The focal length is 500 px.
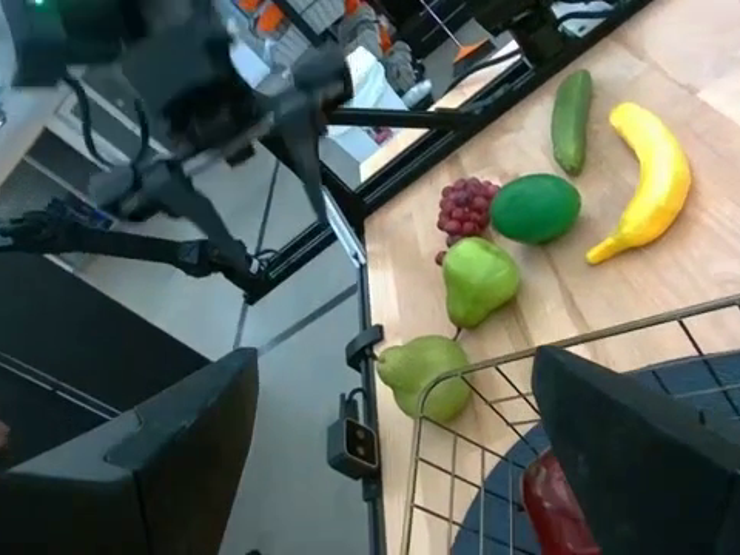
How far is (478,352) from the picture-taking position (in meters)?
0.49

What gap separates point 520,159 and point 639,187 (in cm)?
20.5

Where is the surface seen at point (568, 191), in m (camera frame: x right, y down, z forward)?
(0.186, -0.081, 0.479)

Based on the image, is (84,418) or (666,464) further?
(84,418)

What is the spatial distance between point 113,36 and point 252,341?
2.57 m

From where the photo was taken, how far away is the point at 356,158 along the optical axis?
2.54 metres

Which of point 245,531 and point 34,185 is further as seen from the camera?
point 34,185

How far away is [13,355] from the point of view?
1.81 meters

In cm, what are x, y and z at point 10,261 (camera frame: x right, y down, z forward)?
(-148.1, -6.7, 196.5)

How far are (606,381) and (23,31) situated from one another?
32.0 centimetres

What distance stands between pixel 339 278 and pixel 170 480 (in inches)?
96.75

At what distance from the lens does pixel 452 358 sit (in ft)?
1.48

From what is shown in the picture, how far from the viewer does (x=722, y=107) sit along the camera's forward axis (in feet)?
1.53

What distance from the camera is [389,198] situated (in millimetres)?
797

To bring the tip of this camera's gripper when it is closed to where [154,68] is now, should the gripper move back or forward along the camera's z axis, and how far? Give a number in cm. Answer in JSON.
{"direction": "forward", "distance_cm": 15.5}

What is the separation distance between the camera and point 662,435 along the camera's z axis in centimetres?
6.9

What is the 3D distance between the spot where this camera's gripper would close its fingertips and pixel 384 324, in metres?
0.51

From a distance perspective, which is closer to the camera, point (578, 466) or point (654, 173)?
point (578, 466)

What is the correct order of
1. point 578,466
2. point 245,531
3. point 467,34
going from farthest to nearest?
point 467,34 > point 245,531 > point 578,466

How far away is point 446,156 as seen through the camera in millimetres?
754

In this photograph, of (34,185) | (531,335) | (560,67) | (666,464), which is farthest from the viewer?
(34,185)

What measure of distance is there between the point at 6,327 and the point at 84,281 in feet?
1.37

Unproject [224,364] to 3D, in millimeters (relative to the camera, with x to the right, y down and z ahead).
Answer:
(-27, 16, 92)

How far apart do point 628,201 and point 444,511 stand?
1.072 ft

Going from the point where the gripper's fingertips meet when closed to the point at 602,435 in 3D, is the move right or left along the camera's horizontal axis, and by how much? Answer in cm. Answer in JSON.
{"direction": "right", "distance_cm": 3.3}

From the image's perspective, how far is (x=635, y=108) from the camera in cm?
49.7

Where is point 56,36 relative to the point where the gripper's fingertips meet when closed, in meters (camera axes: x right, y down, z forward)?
(-0.181, -0.154, 0.160)
